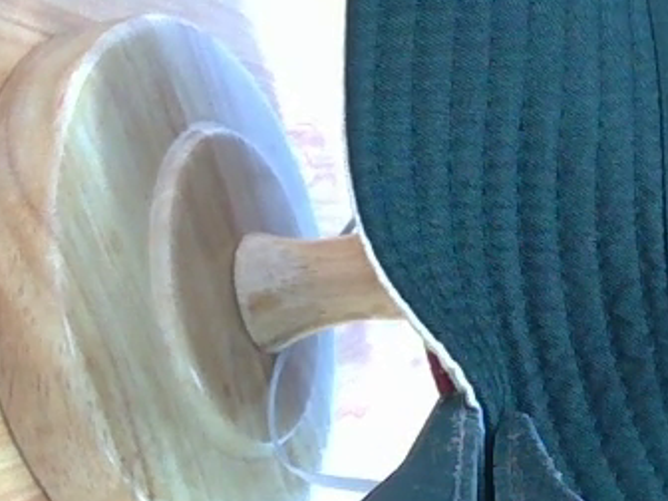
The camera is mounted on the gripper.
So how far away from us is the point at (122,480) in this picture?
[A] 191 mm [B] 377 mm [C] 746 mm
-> [A]
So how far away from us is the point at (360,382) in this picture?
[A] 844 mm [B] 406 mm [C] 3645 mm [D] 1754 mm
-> [B]
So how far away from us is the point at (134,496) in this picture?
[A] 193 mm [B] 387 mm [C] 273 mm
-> [A]
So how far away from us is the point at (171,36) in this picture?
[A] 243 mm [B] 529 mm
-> [A]
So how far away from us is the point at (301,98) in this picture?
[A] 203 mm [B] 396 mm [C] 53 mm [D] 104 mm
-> [B]
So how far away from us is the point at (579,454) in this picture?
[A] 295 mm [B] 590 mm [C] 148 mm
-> [C]
